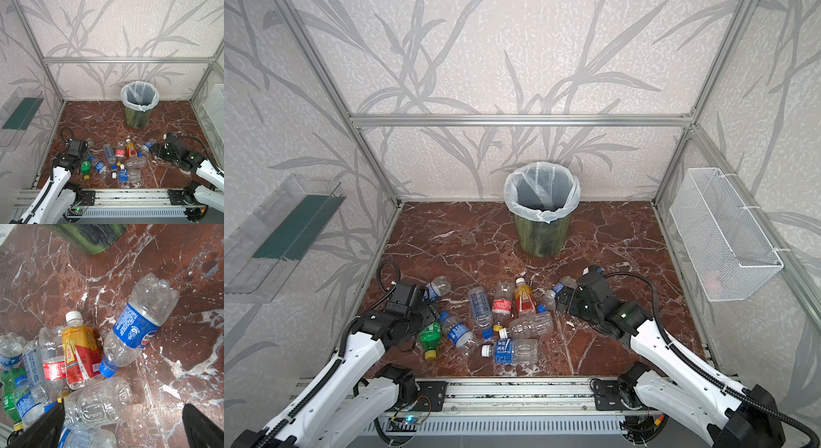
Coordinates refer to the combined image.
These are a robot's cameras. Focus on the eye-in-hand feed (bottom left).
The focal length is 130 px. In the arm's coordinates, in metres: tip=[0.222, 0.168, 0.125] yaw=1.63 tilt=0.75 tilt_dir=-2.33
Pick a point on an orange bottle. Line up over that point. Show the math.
Orange bottle: pixel (81, 352)
Going straight down, the gripper lands at: (161, 375)
Error right in the picture ≈ -0.119 m
Error up in the picture ≈ 0.033 m
Picture right, in the arm's axes = (cos(yaw), sin(yaw)) = (cos(1.63), sin(1.63)) = (-0.059, 0.998)
Picture up, in the arm's axes = (-sin(yaw), cos(yaw)) = (-0.998, -0.059)
Move = error right × picture right + error up × picture up = -0.119 × (-0.059, 0.998) + 0.033 × (-0.998, -0.059) = (-0.026, -0.121) m
Goal = tip + move = (0.222, 0.168) + (-0.026, -0.121) = (0.196, 0.047) m
Distance to move = √((-0.026)² + (-0.121)²) = 0.124 m
Lined up to begin with (within 0.02 m)? 0.124 ≥ 0.02, so no
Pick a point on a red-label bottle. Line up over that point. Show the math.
Red-label bottle: pixel (53, 363)
Going straight down, the gripper lands at: (161, 375)
Error right in the picture ≈ -0.194 m
Error up in the picture ≈ 0.009 m
Picture right, in the arm's axes = (cos(yaw), sin(yaw)) = (cos(1.63), sin(1.63)) = (-0.059, 0.998)
Picture up, in the arm's axes = (-sin(yaw), cos(yaw)) = (-0.998, -0.059)
Move = error right × picture right + error up × picture up = -0.194 × (-0.059, 0.998) + 0.009 × (-0.998, -0.059) = (0.002, -0.194) m
Goal = tip + move = (0.222, 0.168) + (0.002, -0.194) = (0.224, -0.026) m
Distance to move = √(0.002² + (-0.194)²) = 0.194 m
Lined up to begin with (within 0.02 m)? 0.194 ≥ 0.02, so no
